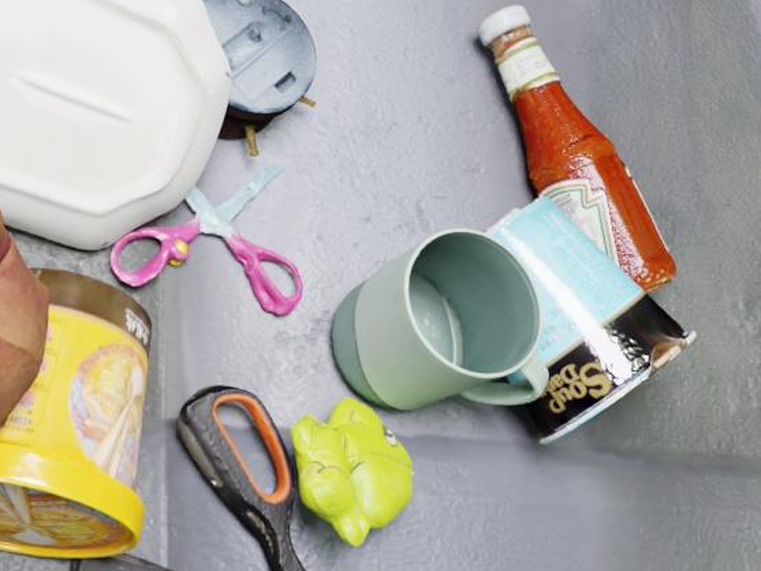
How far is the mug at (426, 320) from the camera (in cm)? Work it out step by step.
Edge pixels: (331, 323), (542, 322)
Real size: about 11.9 cm
Size in the image = sqrt((542 - 331)^2 + (323 - 322)^2) = 211 px
Focal length: about 1250 px
Depth = focal length * real size / size in the image = 1250 * 11.9 / 211 = 70.5 cm
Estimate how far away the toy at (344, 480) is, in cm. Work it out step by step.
Edge pixels: (304, 415), (391, 521)
Real size: about 7.5 cm
Size in the image = sqrt((391 - 304)^2 + (521 - 415)^2) = 137 px
Depth = focal length * real size / size in the image = 1250 * 7.5 / 137 = 68.4 cm
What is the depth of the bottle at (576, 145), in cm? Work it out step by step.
Edge pixels: (480, 23), (654, 291)
Real size: about 20.8 cm
Size in the image = sqrt((654 - 480)^2 + (291 - 23)^2) = 320 px
Depth = focal length * real size / size in the image = 1250 * 20.8 / 320 = 81.2 cm
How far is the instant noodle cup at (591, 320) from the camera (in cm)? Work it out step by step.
Edge pixels: (492, 226), (626, 395)
Real size: about 12.8 cm
Size in the image = sqrt((626 - 492)^2 + (395 - 226)^2) = 216 px
Depth = focal length * real size / size in the image = 1250 * 12.8 / 216 = 74.1 cm
